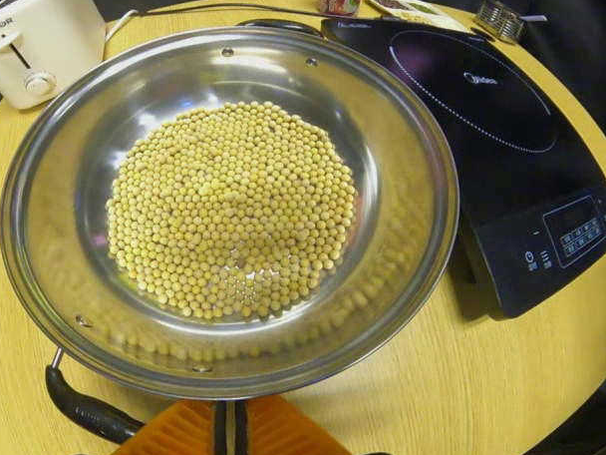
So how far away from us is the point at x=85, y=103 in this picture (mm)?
About 159 mm.
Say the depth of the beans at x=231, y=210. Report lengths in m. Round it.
About 0.19 m.
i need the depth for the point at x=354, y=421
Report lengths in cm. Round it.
About 17 cm.
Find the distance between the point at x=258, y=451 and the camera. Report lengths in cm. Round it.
About 8 cm.
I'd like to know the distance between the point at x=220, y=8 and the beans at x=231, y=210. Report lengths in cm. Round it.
About 41 cm.
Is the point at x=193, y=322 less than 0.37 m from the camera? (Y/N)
Y.
